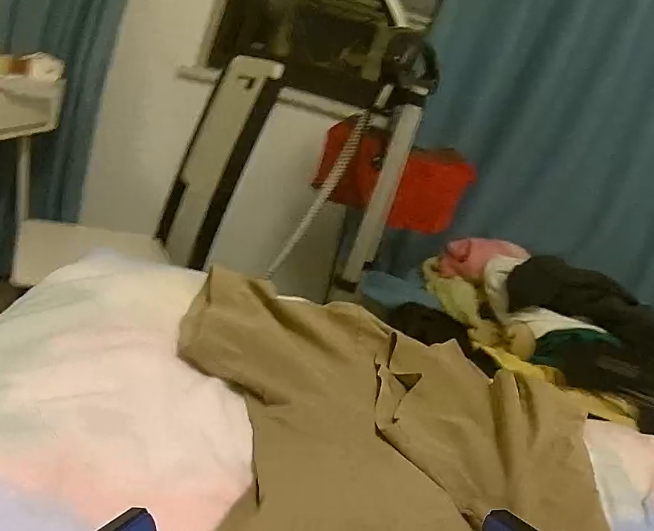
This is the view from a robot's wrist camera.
**Question:** Which is more close to camera, the spot at x=534, y=121 or the bed at pixel x=35, y=416?
**Answer:** The bed at pixel x=35, y=416.

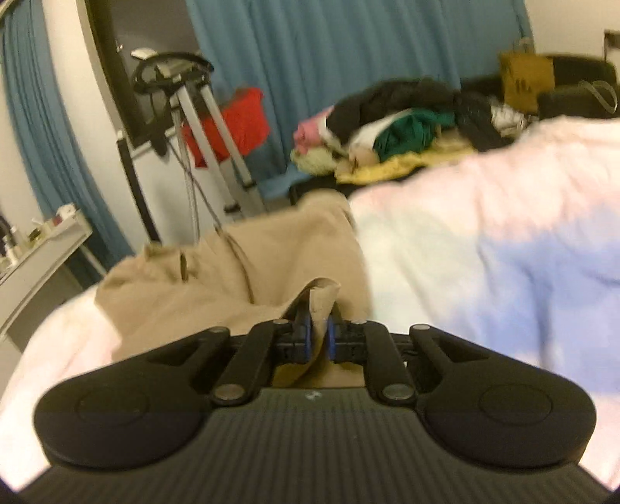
**Question:** Which is more close to camera, the spot at x=241, y=42 or the khaki trousers at pixel x=233, y=271?
**Answer:** The khaki trousers at pixel x=233, y=271.

